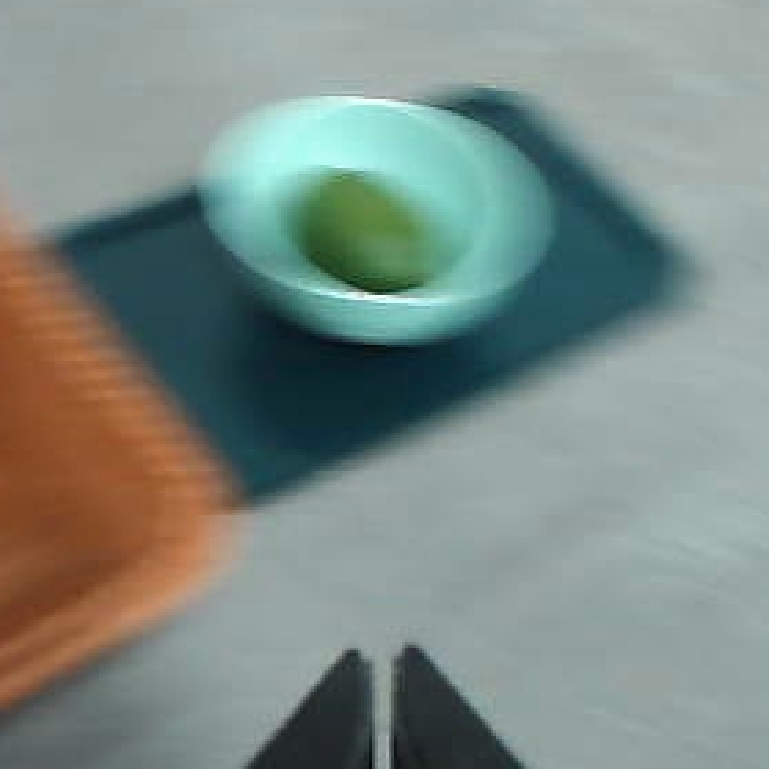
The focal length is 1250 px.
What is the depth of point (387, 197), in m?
0.518
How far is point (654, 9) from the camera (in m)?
0.706
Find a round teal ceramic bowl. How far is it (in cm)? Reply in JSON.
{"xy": [469, 188], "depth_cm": 52.3}
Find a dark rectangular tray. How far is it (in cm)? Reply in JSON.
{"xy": [288, 403], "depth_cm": 50.4}
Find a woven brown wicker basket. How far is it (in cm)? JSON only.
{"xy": [37, 519], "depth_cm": 45.0}
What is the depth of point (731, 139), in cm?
64.1
